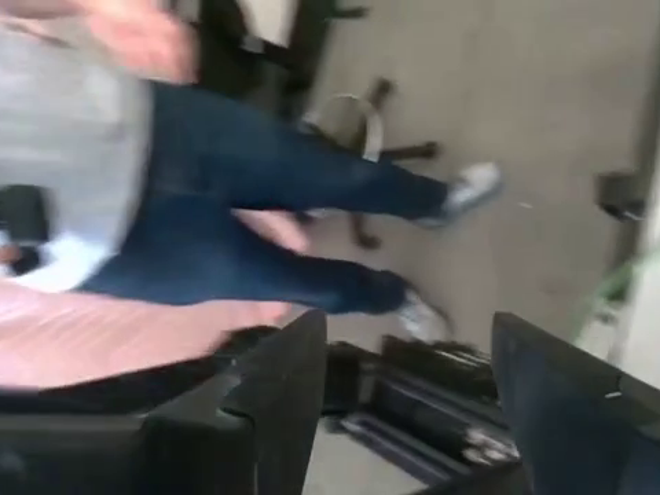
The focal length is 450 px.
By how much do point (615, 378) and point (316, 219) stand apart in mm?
1805

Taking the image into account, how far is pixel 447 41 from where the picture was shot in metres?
1.524

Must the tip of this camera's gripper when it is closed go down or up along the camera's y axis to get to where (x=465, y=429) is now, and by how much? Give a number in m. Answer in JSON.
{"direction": "down", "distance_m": 0.140}

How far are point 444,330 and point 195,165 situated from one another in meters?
0.871

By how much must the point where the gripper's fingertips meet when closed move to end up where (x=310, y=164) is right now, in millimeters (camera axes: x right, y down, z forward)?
(-60, -194, 836)

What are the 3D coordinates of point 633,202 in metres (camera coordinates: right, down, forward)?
(0.232, -0.034, 0.318)

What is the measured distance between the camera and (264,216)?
71.15 inches

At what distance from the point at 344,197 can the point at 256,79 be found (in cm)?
40.4

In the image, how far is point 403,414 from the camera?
1.393ft

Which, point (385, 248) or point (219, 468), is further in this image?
point (385, 248)

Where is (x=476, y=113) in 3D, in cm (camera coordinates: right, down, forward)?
(47.0, -42.9, 138.3)

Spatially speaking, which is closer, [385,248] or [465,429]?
[465,429]

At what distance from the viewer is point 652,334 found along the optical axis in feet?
0.968

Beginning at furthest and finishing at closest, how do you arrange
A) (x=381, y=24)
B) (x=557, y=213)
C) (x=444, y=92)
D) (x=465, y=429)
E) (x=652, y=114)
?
(x=381, y=24)
(x=444, y=92)
(x=557, y=213)
(x=465, y=429)
(x=652, y=114)

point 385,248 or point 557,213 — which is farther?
point 385,248

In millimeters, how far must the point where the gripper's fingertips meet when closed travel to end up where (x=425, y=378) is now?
335

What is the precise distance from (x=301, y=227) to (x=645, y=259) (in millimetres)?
1612

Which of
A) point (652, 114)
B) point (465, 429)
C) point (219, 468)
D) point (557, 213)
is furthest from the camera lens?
point (557, 213)

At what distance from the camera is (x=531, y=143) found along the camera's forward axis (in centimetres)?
123.4

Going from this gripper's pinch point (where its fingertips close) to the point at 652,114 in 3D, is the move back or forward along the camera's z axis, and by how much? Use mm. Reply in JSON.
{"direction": "forward", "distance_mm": 213}

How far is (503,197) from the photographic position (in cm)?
126.9

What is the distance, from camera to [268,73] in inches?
46.89

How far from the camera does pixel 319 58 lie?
2074mm

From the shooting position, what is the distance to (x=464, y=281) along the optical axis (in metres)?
1.316

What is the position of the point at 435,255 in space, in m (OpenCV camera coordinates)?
(0.340, 0.024, 1.402)

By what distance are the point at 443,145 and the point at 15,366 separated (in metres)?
1.515

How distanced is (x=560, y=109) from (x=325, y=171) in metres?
0.723
